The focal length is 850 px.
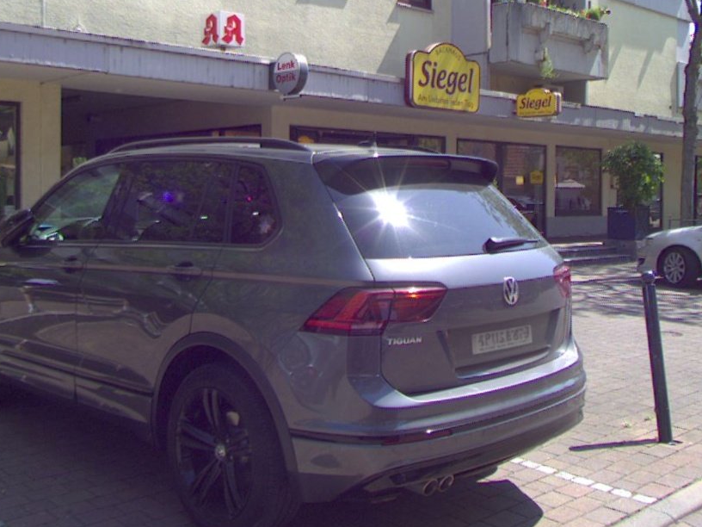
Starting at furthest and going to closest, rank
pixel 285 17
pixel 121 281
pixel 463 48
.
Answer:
pixel 463 48 → pixel 285 17 → pixel 121 281

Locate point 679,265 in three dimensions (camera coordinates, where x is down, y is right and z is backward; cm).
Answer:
(0, 513, -1400)

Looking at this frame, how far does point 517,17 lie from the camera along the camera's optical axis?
18.6 m

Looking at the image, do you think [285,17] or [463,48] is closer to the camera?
[285,17]

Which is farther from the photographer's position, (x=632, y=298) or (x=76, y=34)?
(x=632, y=298)

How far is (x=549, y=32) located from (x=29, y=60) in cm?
1249

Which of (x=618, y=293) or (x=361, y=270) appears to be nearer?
(x=361, y=270)

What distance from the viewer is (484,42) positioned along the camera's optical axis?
19.0 metres

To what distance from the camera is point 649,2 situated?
84.9ft

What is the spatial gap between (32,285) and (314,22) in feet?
42.6

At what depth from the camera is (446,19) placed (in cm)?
1944

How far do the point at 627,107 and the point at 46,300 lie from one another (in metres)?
19.0

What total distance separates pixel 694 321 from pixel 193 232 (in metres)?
7.48

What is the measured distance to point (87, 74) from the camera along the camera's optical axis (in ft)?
38.7

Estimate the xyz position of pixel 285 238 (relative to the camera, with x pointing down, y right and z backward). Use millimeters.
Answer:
(-96, -267, -3405)

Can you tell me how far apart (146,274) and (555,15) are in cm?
1730

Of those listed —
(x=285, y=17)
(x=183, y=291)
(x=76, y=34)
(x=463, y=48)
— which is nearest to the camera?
(x=183, y=291)

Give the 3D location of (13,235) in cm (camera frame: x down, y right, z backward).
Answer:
(-15, -195, -479)

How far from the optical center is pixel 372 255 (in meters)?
3.23

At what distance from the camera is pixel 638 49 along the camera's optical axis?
2563 centimetres

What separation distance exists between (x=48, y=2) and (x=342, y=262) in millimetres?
11217

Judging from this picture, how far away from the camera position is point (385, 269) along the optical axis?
126 inches

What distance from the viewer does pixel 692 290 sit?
13.0m
